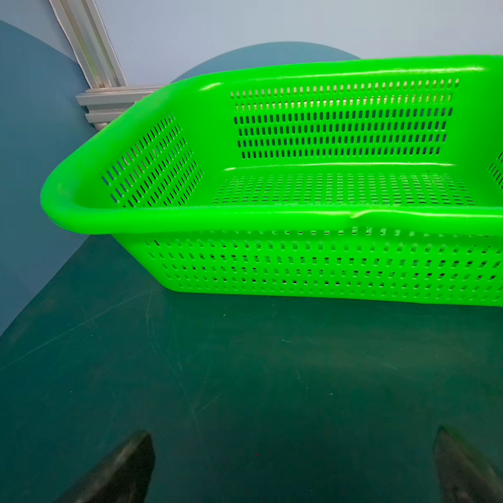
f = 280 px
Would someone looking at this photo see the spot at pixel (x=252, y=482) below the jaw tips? Yes
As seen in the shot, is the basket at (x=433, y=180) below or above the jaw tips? Above
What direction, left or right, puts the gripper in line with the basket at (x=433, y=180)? Right
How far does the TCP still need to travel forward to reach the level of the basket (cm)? Around 24.4 centimeters
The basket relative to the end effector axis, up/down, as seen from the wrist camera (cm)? Up: 3.0 centimeters
